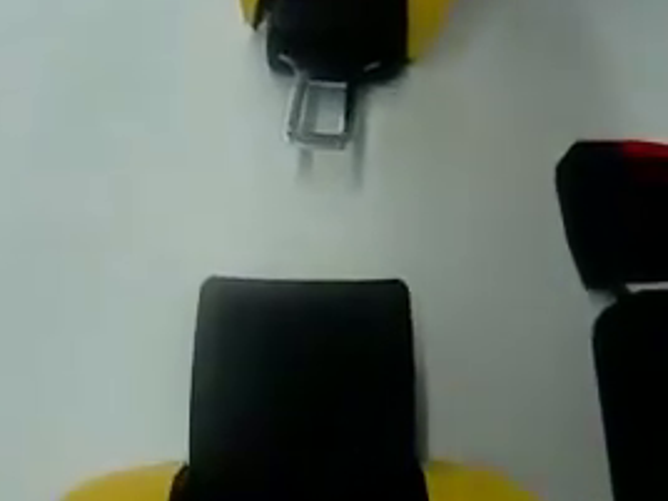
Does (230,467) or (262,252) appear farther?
(262,252)

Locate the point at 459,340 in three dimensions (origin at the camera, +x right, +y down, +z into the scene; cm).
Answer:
(3.6, 2.6, 14.9)

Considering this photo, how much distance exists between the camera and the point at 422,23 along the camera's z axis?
18.2 cm

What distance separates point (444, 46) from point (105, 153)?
5.56 inches

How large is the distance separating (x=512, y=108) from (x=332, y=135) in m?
0.07

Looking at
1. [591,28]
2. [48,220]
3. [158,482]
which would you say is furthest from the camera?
[591,28]

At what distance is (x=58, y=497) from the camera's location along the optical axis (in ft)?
0.40

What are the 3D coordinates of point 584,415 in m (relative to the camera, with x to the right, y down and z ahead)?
(0.074, 0.049, 0.139)

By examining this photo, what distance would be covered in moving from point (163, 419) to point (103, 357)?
0.086ft

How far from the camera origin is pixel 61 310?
0.15m

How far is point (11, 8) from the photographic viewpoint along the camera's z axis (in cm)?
21.5

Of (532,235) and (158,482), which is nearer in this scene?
(158,482)

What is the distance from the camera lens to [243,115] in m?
0.18

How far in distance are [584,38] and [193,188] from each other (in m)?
0.19

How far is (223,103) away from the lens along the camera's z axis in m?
0.18

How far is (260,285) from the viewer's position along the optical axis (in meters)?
0.12

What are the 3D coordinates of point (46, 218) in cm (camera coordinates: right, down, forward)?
(-9.8, -1.0, 16.1)

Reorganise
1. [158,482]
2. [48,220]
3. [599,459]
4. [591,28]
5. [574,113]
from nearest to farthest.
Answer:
[158,482], [599,459], [48,220], [574,113], [591,28]

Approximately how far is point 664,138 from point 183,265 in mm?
195

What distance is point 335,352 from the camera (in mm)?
108

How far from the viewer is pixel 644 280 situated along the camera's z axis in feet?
0.46

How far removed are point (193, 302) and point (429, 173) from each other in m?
0.09

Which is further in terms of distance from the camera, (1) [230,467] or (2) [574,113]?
(2) [574,113]
